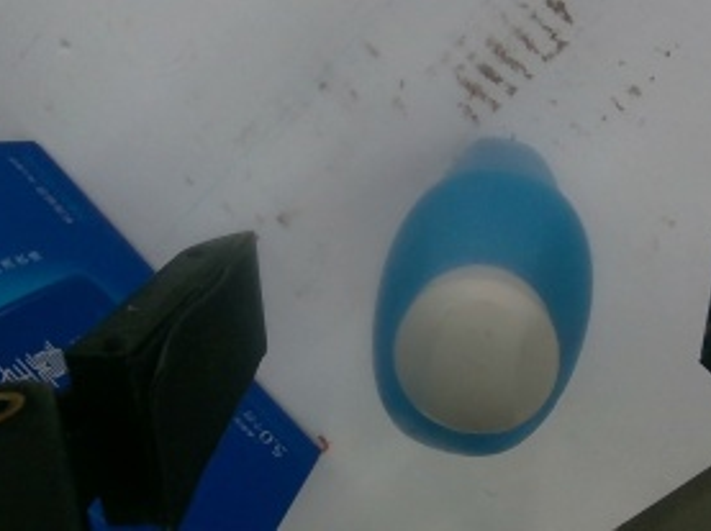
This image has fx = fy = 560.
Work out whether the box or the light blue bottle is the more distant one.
The box.

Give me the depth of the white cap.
About 11.3cm.

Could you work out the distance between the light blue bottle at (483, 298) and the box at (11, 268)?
About 23.8cm.

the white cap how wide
About 3.3cm.

